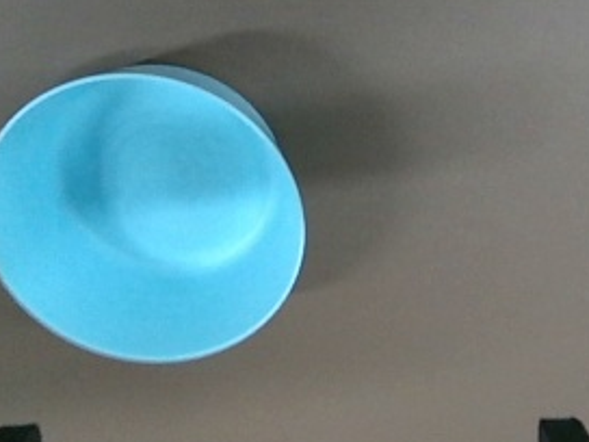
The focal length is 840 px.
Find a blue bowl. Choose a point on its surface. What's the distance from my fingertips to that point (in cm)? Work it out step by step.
Where the fingertips would meet: pixel (292, 436), depth ≈ 16.4 cm
Blue bowl: pixel (137, 193), depth ≈ 35.5 cm
Ahead = object depth - fingertip depth = 35.5 - 16.4 = 19.1 cm
Right of the fingertips ≈ -7.8 cm
Down from the fingertips ≈ -3.3 cm
Total distance = √(ahead² + right² + down²) = √(19.1² + (-7.8)² + (-3.3)²) = 20.9 cm
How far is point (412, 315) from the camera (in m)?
0.38
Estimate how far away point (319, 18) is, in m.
0.33
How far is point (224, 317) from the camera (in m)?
0.34
